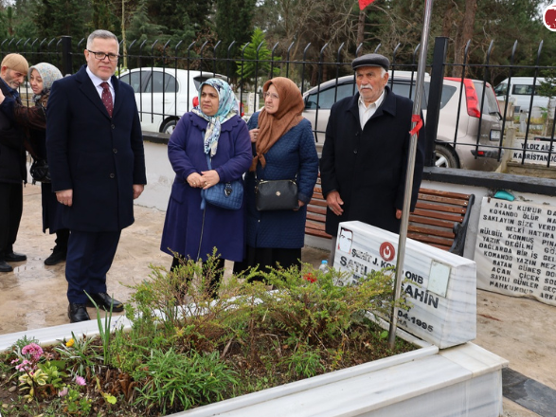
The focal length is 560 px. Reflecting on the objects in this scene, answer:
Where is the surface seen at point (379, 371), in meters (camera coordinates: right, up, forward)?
(0.41, -0.66, 2.29)

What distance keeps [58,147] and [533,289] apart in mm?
3569

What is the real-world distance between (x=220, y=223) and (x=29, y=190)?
4848mm

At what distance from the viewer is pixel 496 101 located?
7.96 meters

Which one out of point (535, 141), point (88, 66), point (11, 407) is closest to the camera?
point (11, 407)

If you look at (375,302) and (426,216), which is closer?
(375,302)

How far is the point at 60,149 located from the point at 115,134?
34cm

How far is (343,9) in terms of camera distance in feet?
75.5

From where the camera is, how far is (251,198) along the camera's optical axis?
12.1 feet

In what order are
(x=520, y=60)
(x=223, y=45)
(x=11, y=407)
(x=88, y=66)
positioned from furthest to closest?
(x=520, y=60)
(x=223, y=45)
(x=88, y=66)
(x=11, y=407)

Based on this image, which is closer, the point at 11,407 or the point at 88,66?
the point at 11,407

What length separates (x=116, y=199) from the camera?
3.46 m

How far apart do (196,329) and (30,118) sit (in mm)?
2581

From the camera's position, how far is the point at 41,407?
1.92m

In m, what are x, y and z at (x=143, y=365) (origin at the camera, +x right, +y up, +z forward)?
(-0.49, -0.57, 2.01)

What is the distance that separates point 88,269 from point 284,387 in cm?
199

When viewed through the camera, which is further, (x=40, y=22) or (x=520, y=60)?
(x=520, y=60)

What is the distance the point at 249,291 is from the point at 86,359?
760 mm

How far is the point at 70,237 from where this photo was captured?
3564 mm

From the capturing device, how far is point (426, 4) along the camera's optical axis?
2.02 m

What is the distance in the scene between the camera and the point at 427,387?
7.12 feet

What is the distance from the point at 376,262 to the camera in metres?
2.81

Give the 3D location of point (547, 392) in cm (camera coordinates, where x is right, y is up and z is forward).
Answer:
(139, -96, 297)
